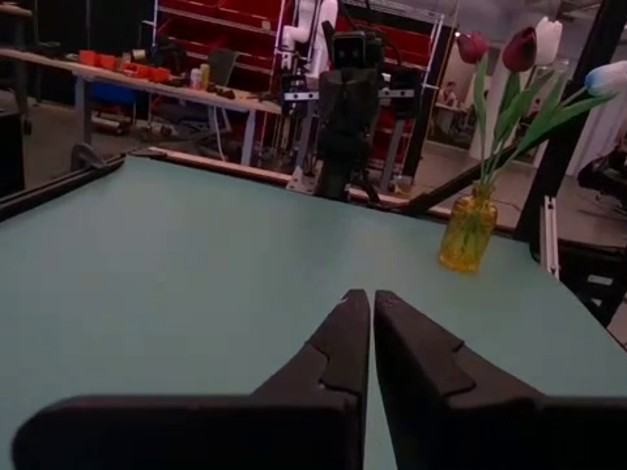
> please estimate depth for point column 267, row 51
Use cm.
392.7
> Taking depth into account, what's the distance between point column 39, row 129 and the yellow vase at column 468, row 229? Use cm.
443.0
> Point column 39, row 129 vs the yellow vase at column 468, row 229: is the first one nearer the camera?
No
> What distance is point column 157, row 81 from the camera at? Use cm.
285.8
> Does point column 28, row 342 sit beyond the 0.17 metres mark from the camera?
Yes
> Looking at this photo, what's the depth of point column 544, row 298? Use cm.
56.5
